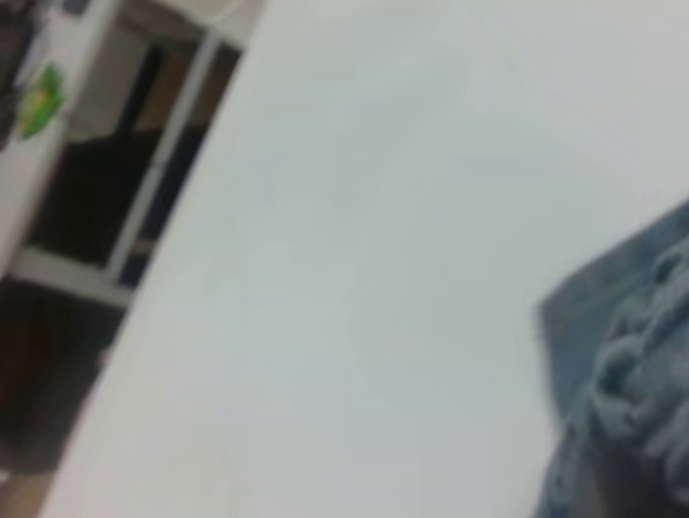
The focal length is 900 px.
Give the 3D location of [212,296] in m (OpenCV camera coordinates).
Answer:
(-0.072, 0.021, 0.498)

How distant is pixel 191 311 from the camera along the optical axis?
51.1 centimetres

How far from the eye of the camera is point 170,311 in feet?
1.74

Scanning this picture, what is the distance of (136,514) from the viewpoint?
49.3cm

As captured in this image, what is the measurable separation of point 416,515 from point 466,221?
11.7 centimetres

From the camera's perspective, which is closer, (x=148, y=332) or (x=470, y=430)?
(x=470, y=430)

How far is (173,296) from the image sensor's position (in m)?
0.53

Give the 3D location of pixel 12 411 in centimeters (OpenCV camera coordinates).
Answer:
(-63.6, 29.2, 175.5)

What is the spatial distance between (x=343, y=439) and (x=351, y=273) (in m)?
0.07

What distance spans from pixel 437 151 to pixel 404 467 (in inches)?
5.36

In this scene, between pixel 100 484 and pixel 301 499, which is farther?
pixel 100 484

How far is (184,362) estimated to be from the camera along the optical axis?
501mm

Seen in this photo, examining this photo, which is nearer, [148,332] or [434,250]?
[434,250]

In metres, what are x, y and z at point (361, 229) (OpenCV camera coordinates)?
(0.008, -0.014, 0.415)

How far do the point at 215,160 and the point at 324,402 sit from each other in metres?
0.20

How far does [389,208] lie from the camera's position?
15.91 inches

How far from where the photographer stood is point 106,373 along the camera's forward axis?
574 millimetres

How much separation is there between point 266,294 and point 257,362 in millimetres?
35

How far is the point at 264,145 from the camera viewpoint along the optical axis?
19.86 inches

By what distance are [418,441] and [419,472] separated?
12mm

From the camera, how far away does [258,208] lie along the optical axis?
488mm
